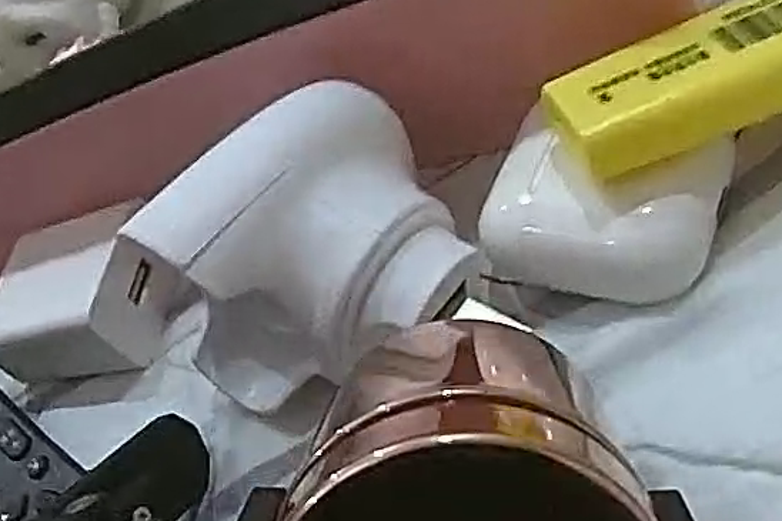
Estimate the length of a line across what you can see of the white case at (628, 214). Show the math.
Physical span ≈ 4.1 cm
Endpoints: (488, 196), (716, 226)
Span in pixels = sqrt((716 - 488)^2 + (226 - 196)^2) = 230 px
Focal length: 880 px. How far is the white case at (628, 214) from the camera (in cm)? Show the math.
Depth = focal length * physical span / span in pixels = 880 * 4.1 / 230 = 15.7 cm
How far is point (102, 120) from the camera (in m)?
0.189
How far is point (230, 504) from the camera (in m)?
0.166
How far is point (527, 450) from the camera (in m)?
0.084
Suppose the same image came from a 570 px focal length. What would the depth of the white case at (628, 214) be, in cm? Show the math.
Depth = focal length * physical span / span in pixels = 570 * 4.1 / 230 = 10.2 cm
